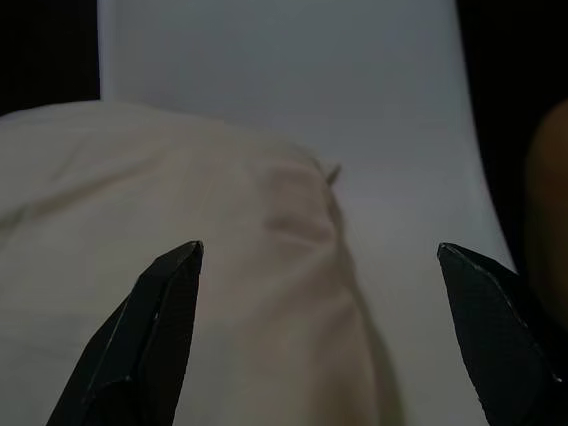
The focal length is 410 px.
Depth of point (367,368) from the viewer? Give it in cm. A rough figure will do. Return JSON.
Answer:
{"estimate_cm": 21}
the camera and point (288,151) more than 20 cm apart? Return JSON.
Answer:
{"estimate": true}
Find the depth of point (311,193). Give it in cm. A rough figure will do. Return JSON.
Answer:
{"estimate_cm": 31}
